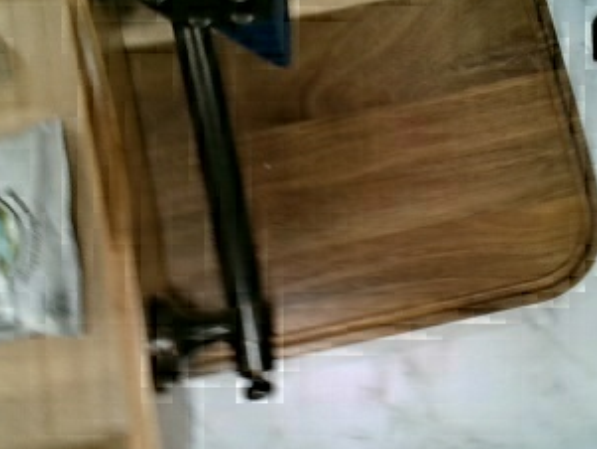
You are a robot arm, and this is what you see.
the surface at (x=385, y=153) depth from viewpoint: 40.6 centimetres.
the surface at (x=46, y=229) depth: 35.8 centimetres.
dark wooden tray pixel: (x=403, y=189)
